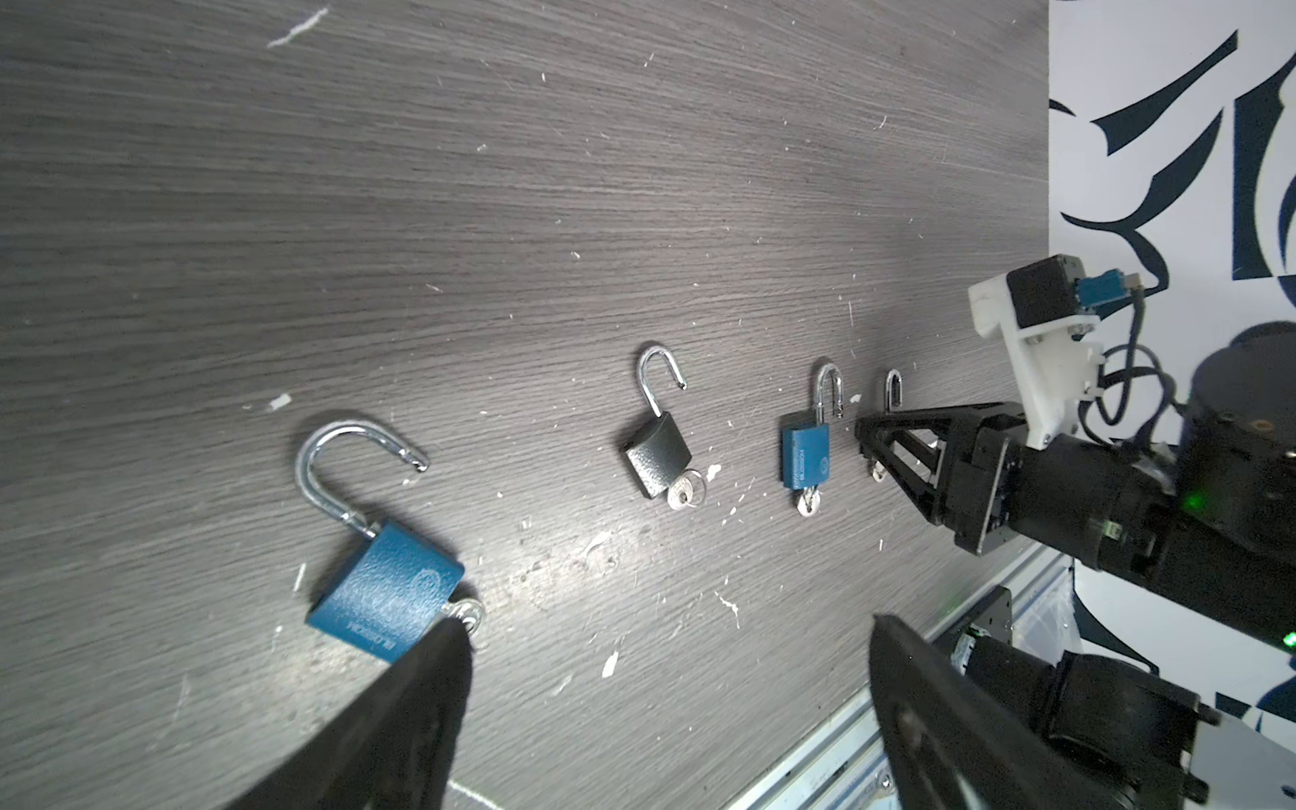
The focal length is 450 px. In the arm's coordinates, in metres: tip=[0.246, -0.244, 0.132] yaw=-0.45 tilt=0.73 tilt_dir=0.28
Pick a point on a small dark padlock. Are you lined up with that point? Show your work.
Small dark padlock: at (659, 453)
Going straight down, the gripper lands at: (502, 512)
Offset right in the picture ≈ 0.071 m
Offset up in the picture ≈ 0.020 m
Picture right, in the arm's axes = (cos(yaw), sin(yaw)) = (cos(-0.45), sin(-0.45)) = (0.900, -0.435)
Picture up, in the arm's axes = (-sin(yaw), cos(yaw)) = (0.435, 0.900)
Move = offset right × picture right + offset up × picture up = 0.071 × (0.900, -0.435) + 0.020 × (0.435, 0.900) = (0.073, -0.013) m
Goal = tip + move = (0.246, -0.244) + (0.073, -0.013) = (0.319, -0.257) m
Distance to move = √(0.073² + (-0.013)²) = 0.074 m
Lined up (within 0.02 m)? 0.074 ≥ 0.02, so no
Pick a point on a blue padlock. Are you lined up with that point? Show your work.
Blue padlock: at (803, 440)
Going straight down, the gripper lands at: (502, 512)
Offset right in the picture ≈ 0.177 m
Offset up in the picture ≈ 0.019 m
Picture right, in the arm's axes = (cos(yaw), sin(yaw)) = (cos(-0.45), sin(-0.45)) = (0.900, -0.435)
Picture up, in the arm's axes = (-sin(yaw), cos(yaw)) = (0.435, 0.900)
Move = offset right × picture right + offset up × picture up = 0.177 × (0.900, -0.435) + 0.019 × (0.435, 0.900) = (0.168, -0.060) m
Goal = tip + move = (0.246, -0.244) + (0.168, -0.060) = (0.414, -0.304) m
Distance to move = √(0.168² + (-0.060)²) = 0.178 m
Lined up (within 0.02 m)? 0.178 ≥ 0.02, so no
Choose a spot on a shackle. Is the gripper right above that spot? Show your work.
Shackle: at (330, 504)
Going straight down, the gripper lands at: (502, 512)
Offset right in the picture ≈ -0.060 m
Offset up in the picture ≈ 0.012 m
Picture right, in the arm's axes = (cos(yaw), sin(yaw)) = (cos(-0.45), sin(-0.45)) = (0.900, -0.435)
Picture up, in the arm's axes = (-sin(yaw), cos(yaw)) = (0.435, 0.900)
Move = offset right × picture right + offset up × picture up = -0.060 × (0.900, -0.435) + 0.012 × (0.435, 0.900) = (-0.049, 0.037) m
Goal = tip + move = (0.246, -0.244) + (-0.049, 0.037) = (0.197, -0.207) m
Distance to move = √((-0.049)² + 0.037²) = 0.061 m
Lined up (within 0.02 m)? 0.061 ≥ 0.02, so no
